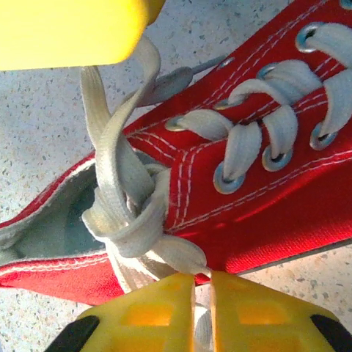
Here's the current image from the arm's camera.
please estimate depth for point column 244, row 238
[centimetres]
Point column 244, row 238 sits about 9.3 cm away.
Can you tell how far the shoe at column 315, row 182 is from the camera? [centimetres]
It's 8.5 cm away.
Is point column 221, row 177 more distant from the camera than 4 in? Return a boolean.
False
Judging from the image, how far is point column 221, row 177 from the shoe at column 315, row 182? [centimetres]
I get 3.4 cm.
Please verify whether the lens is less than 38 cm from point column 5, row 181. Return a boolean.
True
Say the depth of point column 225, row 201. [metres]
About 0.077 m from the camera.
